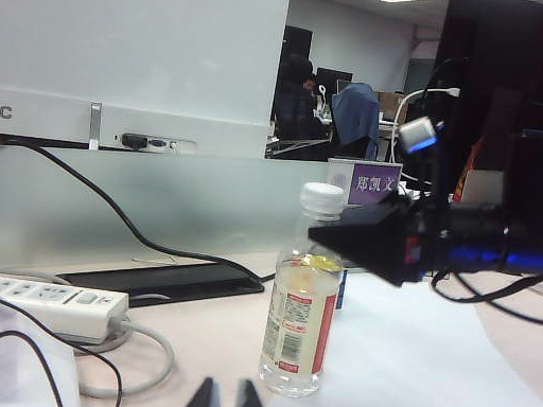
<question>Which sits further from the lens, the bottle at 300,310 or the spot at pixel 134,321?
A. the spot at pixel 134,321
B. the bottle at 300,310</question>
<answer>A</answer>
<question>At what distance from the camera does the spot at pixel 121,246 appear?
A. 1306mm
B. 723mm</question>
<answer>B</answer>
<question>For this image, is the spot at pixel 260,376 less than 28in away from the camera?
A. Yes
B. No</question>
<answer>A</answer>
